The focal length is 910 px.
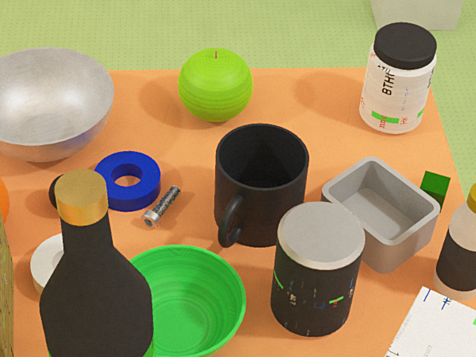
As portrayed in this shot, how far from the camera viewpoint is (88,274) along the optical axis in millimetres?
567

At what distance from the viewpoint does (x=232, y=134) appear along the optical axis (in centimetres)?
88.0

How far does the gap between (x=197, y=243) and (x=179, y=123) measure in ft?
0.56

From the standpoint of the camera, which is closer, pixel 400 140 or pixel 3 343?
pixel 3 343

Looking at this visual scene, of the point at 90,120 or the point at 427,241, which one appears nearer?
the point at 427,241

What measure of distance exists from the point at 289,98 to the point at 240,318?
0.34m

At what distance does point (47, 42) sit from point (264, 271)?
1756mm

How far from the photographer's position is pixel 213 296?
2.731 feet

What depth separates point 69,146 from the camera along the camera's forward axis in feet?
2.97

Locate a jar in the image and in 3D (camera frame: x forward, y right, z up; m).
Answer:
(398, 77), at (0.939, 0.166, 0.104)

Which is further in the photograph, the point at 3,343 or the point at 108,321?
the point at 3,343

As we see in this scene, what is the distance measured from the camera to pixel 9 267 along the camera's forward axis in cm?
82.8

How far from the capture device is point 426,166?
97.3 cm

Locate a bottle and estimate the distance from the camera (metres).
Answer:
[94,281], 0.570 metres

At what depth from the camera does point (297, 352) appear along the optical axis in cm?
81.0

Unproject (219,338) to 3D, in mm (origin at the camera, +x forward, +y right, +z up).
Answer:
(801, -17, -141)

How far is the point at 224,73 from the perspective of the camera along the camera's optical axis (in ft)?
3.13

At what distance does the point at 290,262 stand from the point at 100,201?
0.864 feet

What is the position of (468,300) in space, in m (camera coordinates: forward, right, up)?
(0.855, 0.217, -0.115)
